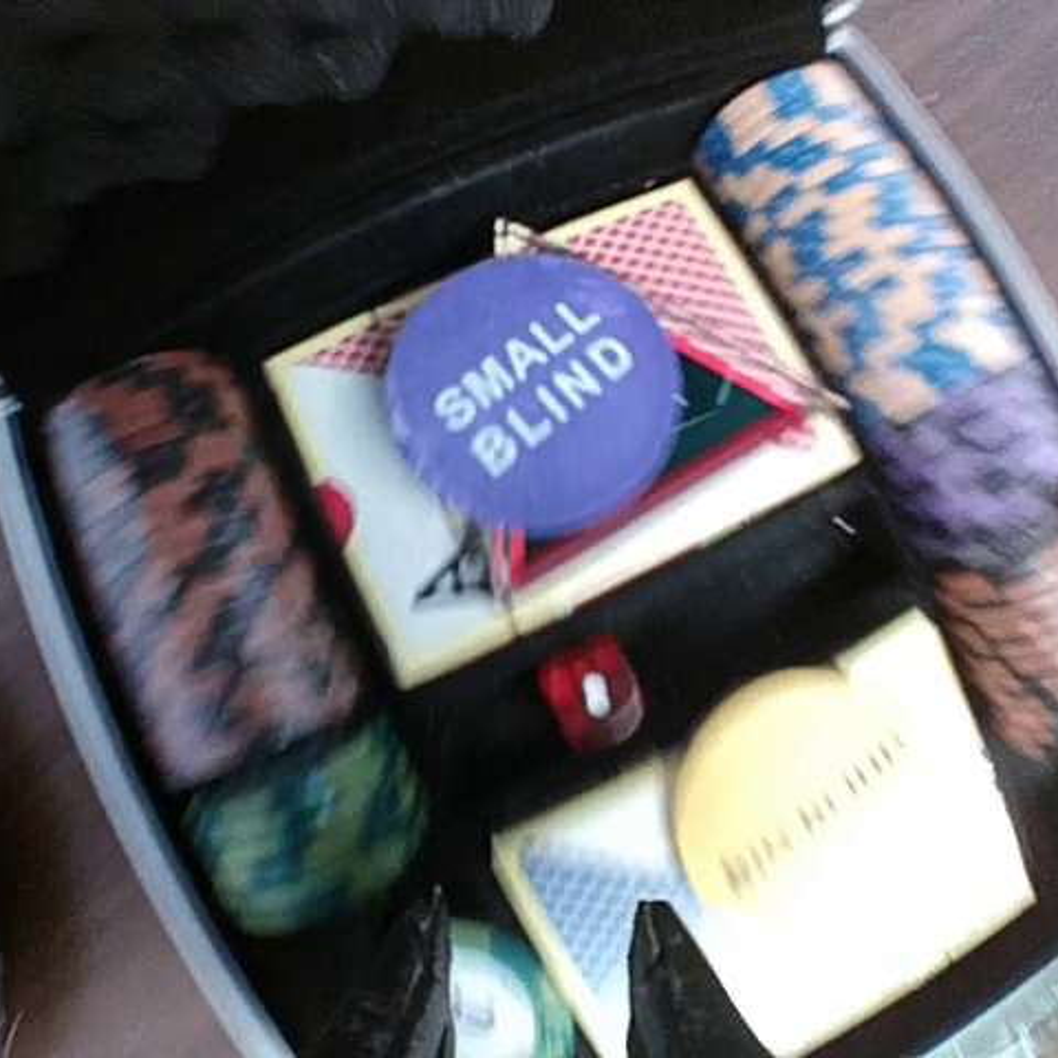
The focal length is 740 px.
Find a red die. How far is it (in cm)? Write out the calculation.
Pixel: (591, 693)
Endpoints: (571, 650), (617, 743)
Size in pixels = √((617 - 571)² + (743 - 650)²) = 104 px
Physical size ≈ 1.9 cm
Depth = focal length × physical size / size in pixels = 740 × 1.9 / 104 = 13.5 cm
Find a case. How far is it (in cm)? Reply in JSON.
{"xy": [338, 208], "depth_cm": 11.9}
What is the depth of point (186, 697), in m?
0.105
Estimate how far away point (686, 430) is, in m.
0.123
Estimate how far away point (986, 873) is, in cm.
11.7
